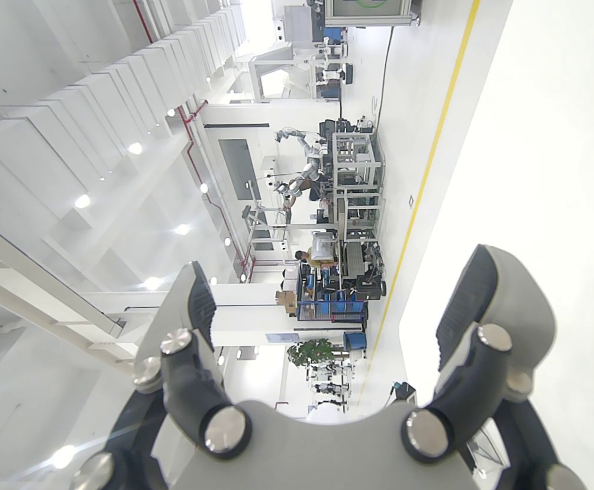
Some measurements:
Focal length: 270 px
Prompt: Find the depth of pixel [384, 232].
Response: 419cm

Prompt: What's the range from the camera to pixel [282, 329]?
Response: 578cm

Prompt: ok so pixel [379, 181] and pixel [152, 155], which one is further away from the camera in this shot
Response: pixel [152, 155]

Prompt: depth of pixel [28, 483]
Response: 405cm

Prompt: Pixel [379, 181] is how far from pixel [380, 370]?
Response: 326cm

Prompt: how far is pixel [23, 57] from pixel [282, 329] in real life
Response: 562cm

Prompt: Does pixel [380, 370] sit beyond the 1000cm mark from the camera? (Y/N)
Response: N

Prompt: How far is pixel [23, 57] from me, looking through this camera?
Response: 373cm

